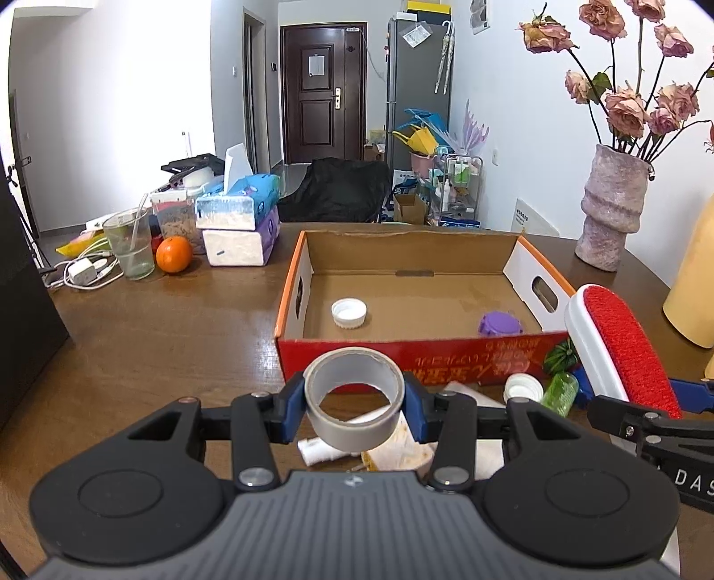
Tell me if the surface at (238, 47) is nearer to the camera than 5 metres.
yes

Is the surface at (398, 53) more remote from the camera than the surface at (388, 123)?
no

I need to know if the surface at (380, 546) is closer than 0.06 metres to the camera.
yes

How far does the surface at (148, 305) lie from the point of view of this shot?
Roughly 0.42 metres from the viewpoint.

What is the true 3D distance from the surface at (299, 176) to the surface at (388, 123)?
approx 1.54 metres

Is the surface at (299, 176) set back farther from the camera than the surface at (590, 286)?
yes

